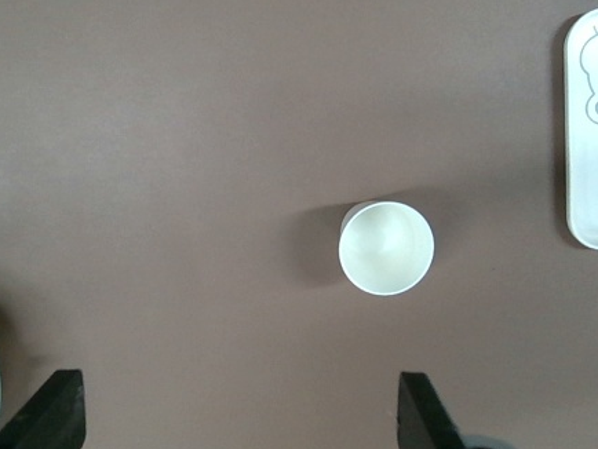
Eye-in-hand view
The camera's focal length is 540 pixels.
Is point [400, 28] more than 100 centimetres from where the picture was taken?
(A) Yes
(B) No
(B) No

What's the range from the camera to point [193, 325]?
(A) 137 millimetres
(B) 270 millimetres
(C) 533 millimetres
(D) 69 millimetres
(C) 533 millimetres

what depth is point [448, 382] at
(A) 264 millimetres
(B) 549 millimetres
(B) 549 millimetres

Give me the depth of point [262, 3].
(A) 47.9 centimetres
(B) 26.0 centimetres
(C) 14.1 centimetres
(A) 47.9 centimetres

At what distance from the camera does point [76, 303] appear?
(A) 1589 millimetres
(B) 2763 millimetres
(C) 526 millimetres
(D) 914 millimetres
(C) 526 millimetres

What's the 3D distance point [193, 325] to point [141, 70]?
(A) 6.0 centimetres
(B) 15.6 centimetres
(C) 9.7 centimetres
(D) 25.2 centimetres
(D) 25.2 centimetres

